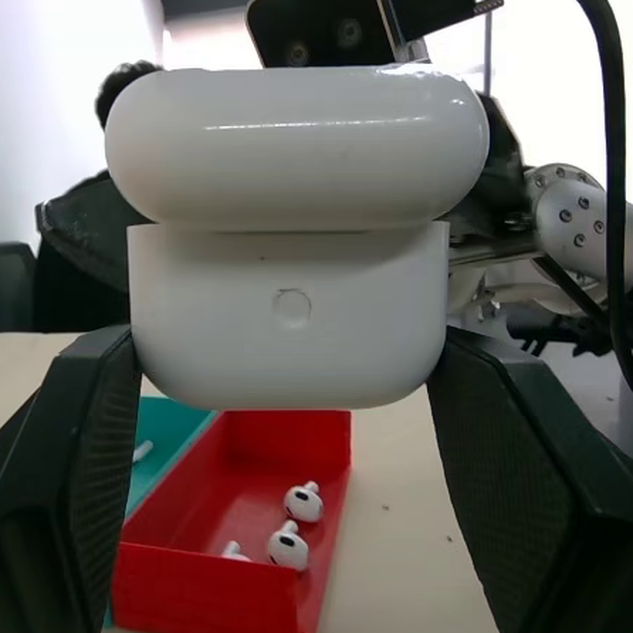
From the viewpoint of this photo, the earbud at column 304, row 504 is 30.5 cm away.
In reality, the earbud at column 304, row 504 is 2.0 cm wide.
